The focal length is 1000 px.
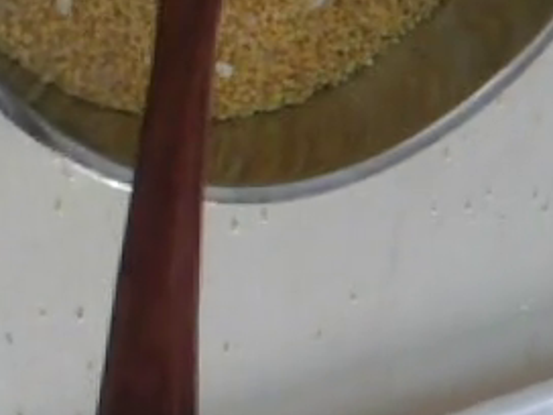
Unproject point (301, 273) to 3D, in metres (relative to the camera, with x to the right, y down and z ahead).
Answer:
(0.007, 0.018, 0.268)

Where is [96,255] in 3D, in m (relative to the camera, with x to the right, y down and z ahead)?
(-0.041, 0.011, 0.229)

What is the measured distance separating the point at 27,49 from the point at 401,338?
0.182 metres

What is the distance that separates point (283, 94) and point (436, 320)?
0.145m

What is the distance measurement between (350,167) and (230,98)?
2.4cm

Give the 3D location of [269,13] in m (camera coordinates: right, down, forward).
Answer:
(-0.001, -0.033, 0.174)

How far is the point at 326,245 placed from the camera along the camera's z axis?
269 millimetres

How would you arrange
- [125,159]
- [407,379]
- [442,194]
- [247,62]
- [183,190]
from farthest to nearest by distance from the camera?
[407,379] > [442,194] > [247,62] > [125,159] > [183,190]

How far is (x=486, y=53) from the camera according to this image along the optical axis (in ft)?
0.600

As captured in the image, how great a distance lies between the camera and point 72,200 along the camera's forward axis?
219 millimetres

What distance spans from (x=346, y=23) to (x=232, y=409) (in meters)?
0.129

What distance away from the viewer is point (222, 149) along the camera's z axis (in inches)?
6.58

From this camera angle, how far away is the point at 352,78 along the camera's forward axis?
0.187 metres

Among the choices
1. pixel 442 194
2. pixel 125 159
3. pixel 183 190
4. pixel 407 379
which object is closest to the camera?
pixel 183 190

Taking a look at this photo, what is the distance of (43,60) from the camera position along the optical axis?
5.93 inches

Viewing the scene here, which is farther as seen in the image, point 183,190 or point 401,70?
point 401,70

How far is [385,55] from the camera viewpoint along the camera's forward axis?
0.622 ft

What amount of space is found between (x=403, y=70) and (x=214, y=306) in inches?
3.68

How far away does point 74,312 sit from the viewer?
0.760ft

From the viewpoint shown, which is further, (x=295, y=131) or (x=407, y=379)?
(x=407, y=379)

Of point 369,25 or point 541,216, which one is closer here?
point 369,25

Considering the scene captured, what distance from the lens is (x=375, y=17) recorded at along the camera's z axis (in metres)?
0.187

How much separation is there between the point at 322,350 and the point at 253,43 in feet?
0.434
